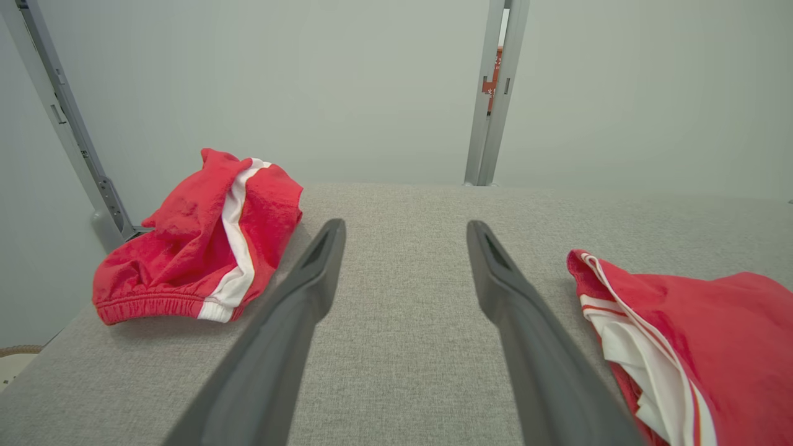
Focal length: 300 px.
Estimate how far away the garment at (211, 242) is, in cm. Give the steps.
Actual size ≈ 16.4 cm
Endpoints: (147, 316), (279, 167)
Apparent size = √((279 − 147)² + (316 − 167)²) = 199 px
Distance = focal length × actual size / apparent size = 300 × 16.4 / 199 = 24.7 cm
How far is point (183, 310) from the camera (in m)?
0.214
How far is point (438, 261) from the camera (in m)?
0.305
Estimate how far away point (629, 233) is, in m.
0.359
